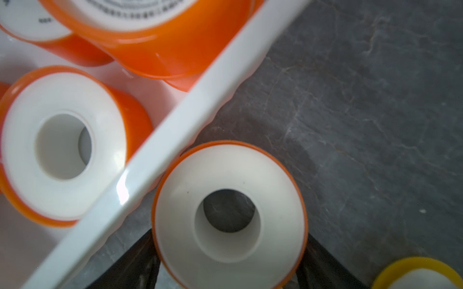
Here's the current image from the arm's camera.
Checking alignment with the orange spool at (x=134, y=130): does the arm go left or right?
The answer is left.
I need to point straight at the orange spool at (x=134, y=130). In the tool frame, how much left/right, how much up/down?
You'd move 46 millimetres left and 58 millimetres up.
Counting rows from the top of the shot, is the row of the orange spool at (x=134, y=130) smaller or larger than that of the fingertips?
The row number is smaller for the orange spool at (x=134, y=130).
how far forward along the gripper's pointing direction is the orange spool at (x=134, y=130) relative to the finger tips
I'd say 11 millimetres.
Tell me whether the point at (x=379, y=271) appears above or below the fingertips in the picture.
The point at (x=379, y=271) appears below the fingertips in the picture.
